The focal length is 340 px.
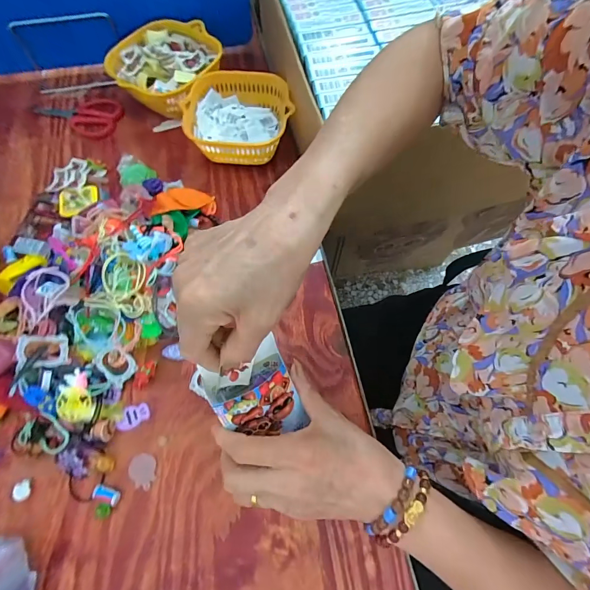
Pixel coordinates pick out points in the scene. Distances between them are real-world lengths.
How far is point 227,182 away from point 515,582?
1.632ft

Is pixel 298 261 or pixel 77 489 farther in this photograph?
pixel 77 489

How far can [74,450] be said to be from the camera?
13.12 inches

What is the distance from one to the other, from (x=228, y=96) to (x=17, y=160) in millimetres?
328

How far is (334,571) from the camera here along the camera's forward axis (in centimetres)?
31.0

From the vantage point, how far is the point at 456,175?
0.483m

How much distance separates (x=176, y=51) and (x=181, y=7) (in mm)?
265

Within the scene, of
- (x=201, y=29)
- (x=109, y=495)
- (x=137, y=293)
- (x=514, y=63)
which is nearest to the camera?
(x=514, y=63)

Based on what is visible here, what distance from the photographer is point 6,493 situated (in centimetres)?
33.7

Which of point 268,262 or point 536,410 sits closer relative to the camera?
point 268,262

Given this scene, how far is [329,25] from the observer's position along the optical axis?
0.434m

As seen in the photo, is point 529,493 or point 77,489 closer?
point 529,493

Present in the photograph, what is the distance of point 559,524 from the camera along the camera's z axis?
20.9cm

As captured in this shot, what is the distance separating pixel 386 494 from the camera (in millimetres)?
250

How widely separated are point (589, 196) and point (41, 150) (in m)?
0.660

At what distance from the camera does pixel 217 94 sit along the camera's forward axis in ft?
1.635

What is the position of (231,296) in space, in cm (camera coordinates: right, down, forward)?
(-3.7, 0.1, 19.8)

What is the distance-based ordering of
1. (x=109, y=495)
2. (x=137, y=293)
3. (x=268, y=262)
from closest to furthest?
(x=268, y=262) < (x=109, y=495) < (x=137, y=293)

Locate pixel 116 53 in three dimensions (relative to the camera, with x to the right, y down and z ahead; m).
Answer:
(-0.264, -0.357, 0.502)

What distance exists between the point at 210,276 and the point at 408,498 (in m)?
0.214

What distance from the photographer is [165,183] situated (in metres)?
0.468

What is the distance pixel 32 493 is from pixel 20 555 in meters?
0.056

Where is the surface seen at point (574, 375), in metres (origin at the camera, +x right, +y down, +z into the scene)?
(0.170, 0.049, 0.207)
